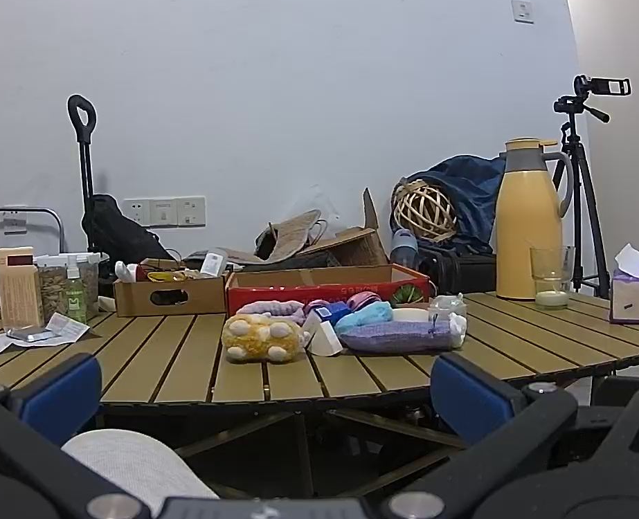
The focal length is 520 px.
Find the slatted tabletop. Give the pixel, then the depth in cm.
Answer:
(160, 365), 61.4 cm

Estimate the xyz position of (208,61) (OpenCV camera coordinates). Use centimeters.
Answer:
(-33.4, -61.0, 148.2)

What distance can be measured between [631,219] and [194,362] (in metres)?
2.608

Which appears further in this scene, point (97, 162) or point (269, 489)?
point (97, 162)

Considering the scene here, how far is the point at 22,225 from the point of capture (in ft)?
4.695

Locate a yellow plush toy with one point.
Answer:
[264, 337]

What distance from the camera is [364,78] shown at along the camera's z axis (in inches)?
61.02

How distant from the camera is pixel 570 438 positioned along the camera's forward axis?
3.43 inches

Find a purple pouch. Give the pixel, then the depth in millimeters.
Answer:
(392, 340), 632 millimeters

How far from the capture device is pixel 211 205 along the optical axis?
4.982ft

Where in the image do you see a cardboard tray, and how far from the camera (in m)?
[170,299], 0.932 m

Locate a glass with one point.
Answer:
(551, 278)

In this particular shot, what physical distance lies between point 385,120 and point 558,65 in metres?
0.721

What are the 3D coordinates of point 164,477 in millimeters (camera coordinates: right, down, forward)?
(-93, 136, 289)

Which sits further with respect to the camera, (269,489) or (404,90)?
(404,90)

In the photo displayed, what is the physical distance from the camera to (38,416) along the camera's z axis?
100 mm

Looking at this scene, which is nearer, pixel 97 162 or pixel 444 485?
pixel 444 485

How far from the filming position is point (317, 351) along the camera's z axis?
65.0cm

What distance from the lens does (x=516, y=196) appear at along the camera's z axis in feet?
3.039

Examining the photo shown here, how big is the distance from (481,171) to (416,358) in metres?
0.954

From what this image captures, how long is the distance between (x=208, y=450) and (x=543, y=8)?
1828mm

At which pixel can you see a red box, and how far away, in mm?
(326, 288), 793 mm

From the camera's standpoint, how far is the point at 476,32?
1590 millimetres
